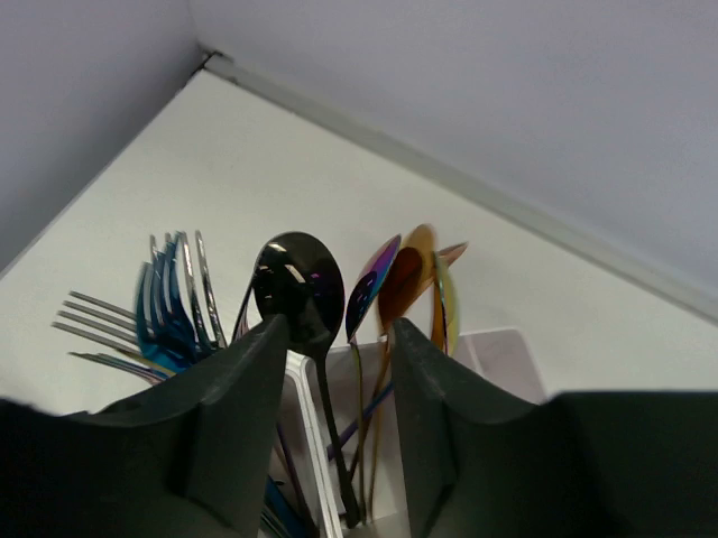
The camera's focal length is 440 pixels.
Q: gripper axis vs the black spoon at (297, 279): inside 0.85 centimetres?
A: No
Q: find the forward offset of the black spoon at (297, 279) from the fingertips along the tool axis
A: The black spoon at (297, 279): 29 millimetres.
